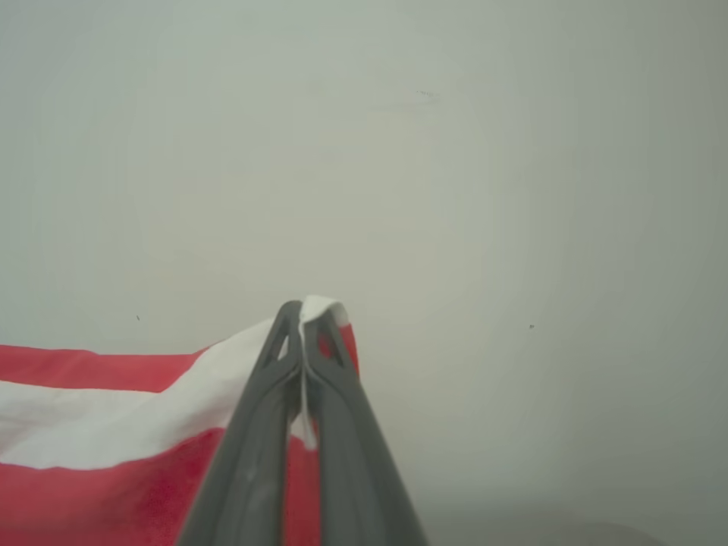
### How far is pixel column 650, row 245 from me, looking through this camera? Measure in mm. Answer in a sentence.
The camera is 439 mm from pixel column 650, row 245.

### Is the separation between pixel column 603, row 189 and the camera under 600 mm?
Yes.

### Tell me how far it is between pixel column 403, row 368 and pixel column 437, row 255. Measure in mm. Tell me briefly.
approx 166 mm

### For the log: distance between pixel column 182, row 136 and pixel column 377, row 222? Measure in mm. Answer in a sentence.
I get 280 mm.

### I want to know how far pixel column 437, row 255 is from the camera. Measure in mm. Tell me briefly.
Looks like 468 mm.

